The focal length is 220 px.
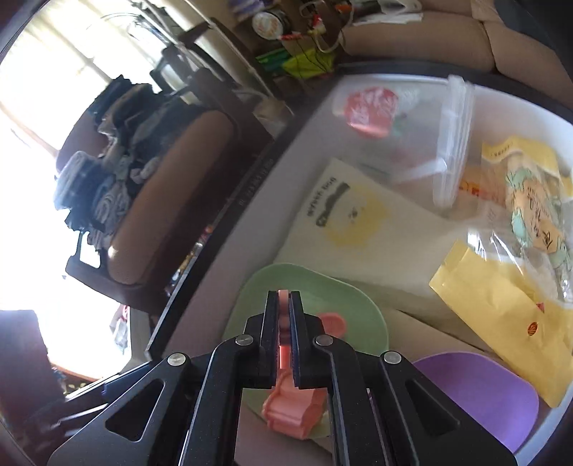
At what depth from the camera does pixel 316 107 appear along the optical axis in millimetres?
168

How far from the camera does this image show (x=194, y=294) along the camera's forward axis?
0.149 meters

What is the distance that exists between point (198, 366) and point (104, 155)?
1017 mm

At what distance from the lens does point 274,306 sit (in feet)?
0.348

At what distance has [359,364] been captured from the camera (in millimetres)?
63

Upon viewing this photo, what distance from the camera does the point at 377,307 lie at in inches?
5.14

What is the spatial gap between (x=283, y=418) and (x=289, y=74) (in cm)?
136.7

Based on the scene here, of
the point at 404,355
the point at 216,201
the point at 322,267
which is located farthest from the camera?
the point at 216,201

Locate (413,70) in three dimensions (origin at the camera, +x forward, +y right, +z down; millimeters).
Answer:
(125, 115, -146)

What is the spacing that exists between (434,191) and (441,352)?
109 millimetres

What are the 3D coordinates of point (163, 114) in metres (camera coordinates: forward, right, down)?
(0.643, -0.438, -0.457)

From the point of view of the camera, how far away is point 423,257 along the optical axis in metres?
0.131

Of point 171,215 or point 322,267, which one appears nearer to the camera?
point 322,267

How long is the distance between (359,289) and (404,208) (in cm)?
7.2

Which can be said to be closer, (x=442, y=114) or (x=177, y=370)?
(x=177, y=370)

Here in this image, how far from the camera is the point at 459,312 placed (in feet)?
0.251

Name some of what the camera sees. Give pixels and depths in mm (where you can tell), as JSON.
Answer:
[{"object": "tray", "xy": [229, 222], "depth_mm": 154}, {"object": "purple plate", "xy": [480, 394]}, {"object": "white-and-yellow booklet", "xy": [344, 222], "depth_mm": 172}, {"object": "red-printed bag", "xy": [372, 108], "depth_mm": 131}, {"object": "clear lidded box", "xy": [451, 143]}, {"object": "green plate", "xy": [308, 287], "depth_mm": 161}]

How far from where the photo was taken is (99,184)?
602 mm
